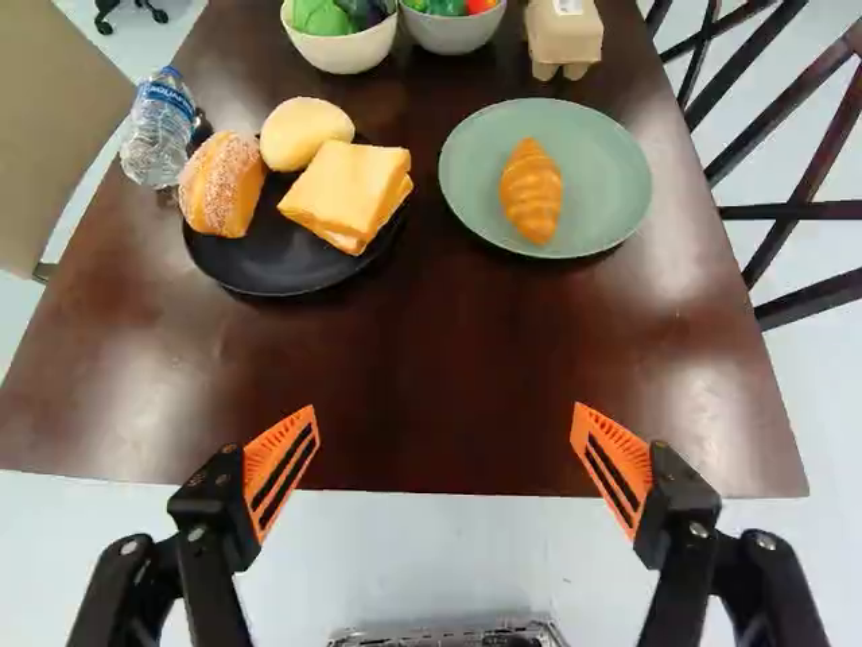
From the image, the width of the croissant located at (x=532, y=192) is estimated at 65 millimetres.
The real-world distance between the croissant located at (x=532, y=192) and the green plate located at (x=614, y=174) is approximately 134 millimetres.
